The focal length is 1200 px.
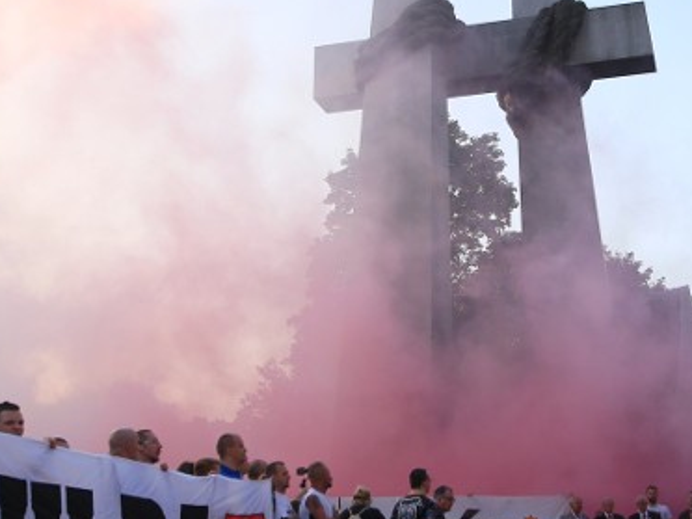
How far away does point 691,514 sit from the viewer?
19.2 metres

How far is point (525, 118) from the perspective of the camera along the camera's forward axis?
89.9 feet

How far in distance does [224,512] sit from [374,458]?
47.5 feet

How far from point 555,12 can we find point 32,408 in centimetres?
1413

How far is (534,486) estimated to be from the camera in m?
24.9

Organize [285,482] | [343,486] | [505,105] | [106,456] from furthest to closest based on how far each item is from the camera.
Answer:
[505,105] → [343,486] → [285,482] → [106,456]

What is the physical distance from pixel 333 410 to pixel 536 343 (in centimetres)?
505

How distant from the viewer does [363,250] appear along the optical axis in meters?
25.3

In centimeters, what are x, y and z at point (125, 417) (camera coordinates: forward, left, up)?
(2495, 444, -323)

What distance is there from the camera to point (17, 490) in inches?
286

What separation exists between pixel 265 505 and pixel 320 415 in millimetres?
15788

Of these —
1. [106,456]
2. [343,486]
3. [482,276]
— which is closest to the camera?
[106,456]

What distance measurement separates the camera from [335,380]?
1002 inches

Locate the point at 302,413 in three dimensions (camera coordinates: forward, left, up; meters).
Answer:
(26.40, 0.94, -3.39)

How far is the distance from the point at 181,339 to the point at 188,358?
427mm

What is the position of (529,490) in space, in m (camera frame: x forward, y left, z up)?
(24.83, -3.85, -4.86)

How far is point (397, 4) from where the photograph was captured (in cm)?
2725

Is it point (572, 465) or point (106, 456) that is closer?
point (106, 456)

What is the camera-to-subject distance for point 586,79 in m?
27.5

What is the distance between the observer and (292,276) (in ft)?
86.6

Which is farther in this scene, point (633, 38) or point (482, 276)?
point (482, 276)

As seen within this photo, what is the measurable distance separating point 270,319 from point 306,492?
48.3 ft
